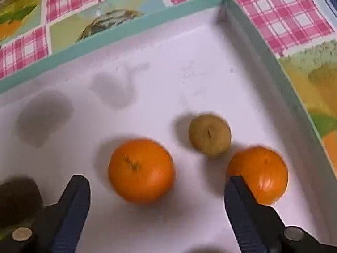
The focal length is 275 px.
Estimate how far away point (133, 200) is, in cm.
15.2
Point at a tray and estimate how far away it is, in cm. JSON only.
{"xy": [228, 36], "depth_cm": 20.8}
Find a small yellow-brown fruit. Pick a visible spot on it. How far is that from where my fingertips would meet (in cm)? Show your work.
Where the fingertips would meet: at (157, 185), depth: about 12.9 cm
Small yellow-brown fruit: at (209, 135), depth: about 15.7 cm
Forward = object depth - fingertip depth = 15.7 - 12.9 = 2.8 cm
Right of the fingertips: about 3.0 cm
Down from the fingertips: about -2.2 cm
Straight-line distance = sqrt(forward^2 + right^2 + down^2) = sqrt(2.8^2 + 3.0^2 + (-2.2)^2) = 4.7 cm
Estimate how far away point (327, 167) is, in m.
0.130
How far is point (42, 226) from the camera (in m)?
0.079
